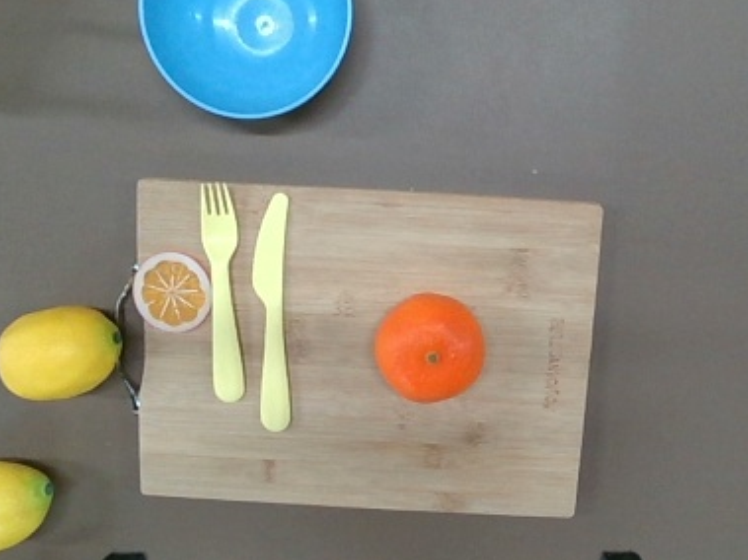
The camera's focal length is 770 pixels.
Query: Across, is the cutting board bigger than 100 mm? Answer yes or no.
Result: Yes.
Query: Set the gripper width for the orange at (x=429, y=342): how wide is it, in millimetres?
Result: 72 mm.
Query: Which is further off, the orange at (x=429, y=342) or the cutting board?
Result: The cutting board.
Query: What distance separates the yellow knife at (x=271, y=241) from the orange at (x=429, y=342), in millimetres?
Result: 137 mm.
